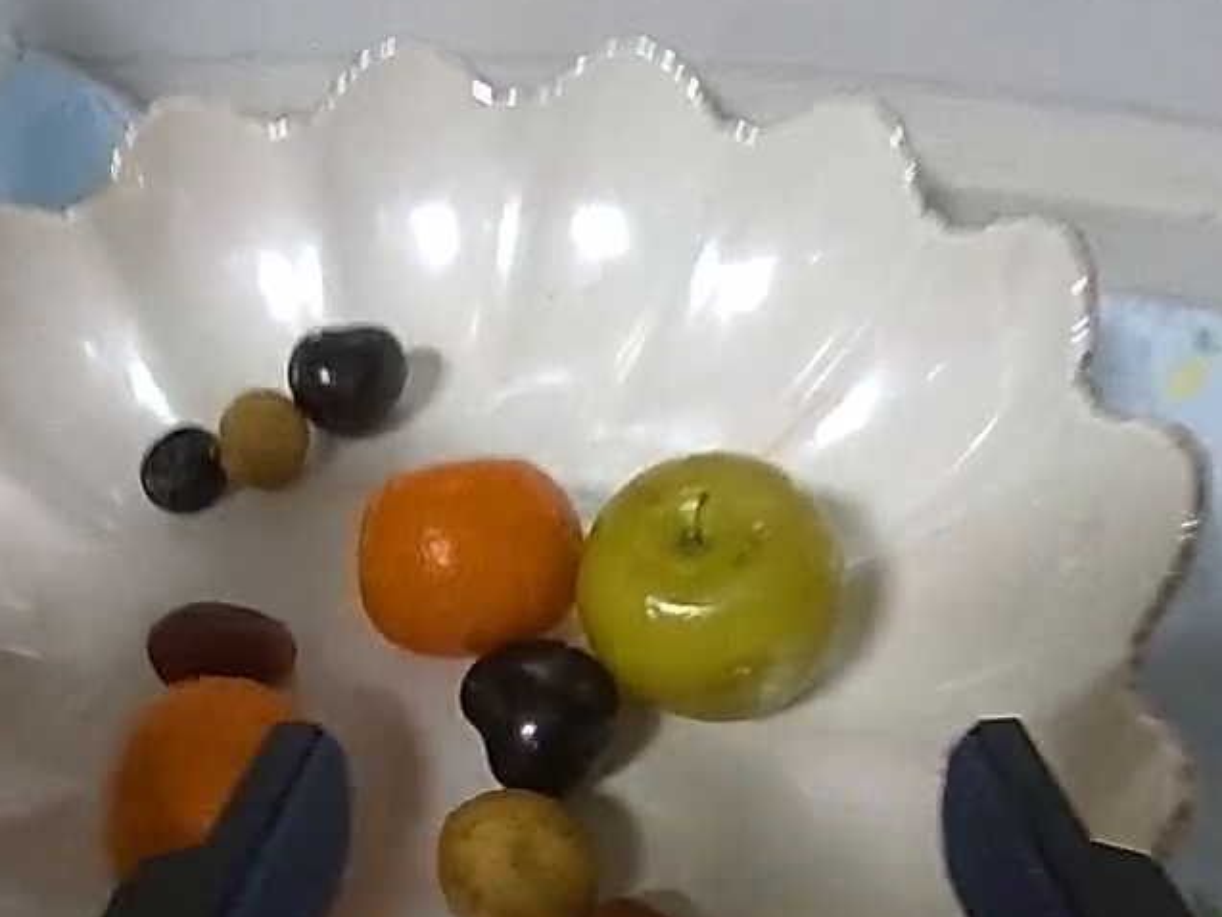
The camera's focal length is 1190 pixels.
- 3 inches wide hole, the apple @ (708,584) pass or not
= Yes.
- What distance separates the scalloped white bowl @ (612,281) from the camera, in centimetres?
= 28.6
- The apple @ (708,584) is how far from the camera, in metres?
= 0.196
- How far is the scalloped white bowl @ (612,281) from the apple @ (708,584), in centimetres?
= 11.1
